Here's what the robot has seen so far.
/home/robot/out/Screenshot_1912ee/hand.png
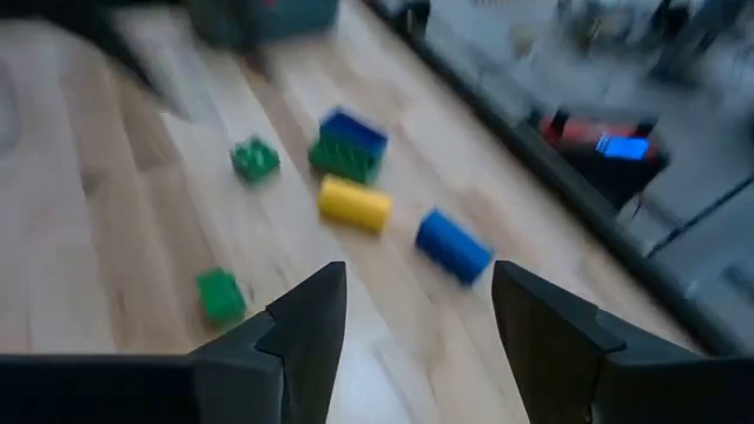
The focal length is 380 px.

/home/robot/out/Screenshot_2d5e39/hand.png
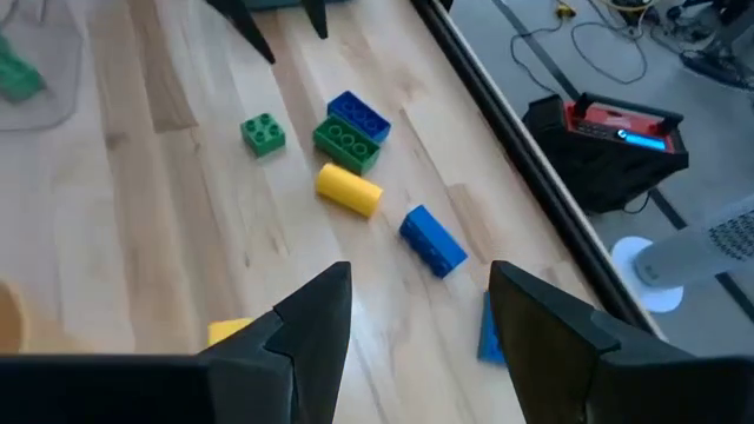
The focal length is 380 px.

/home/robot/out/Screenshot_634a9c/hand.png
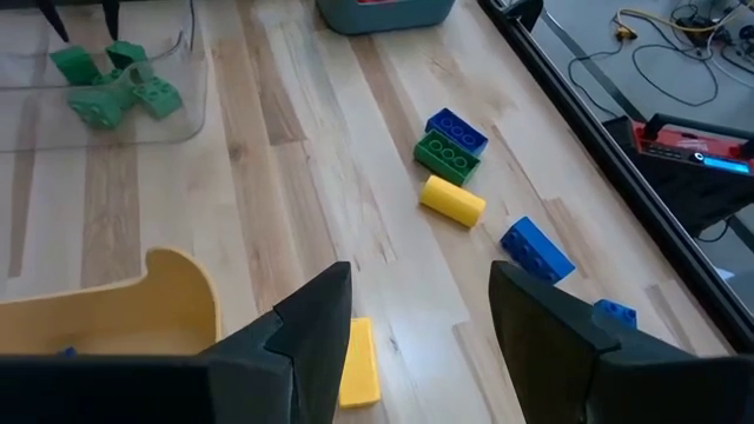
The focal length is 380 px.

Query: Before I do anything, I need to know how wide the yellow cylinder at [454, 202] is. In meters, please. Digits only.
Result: 0.032
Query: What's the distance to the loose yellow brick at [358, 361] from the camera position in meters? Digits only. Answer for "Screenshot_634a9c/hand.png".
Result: 0.280
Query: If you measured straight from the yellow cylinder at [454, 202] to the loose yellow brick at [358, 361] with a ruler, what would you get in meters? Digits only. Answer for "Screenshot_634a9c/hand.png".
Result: 0.173
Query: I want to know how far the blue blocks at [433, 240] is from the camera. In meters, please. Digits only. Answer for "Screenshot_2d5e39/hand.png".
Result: 0.342
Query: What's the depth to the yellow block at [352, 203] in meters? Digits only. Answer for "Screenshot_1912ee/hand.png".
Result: 0.329
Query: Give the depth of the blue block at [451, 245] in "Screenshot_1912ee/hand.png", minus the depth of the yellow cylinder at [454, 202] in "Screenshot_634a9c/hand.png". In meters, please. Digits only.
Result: -0.059
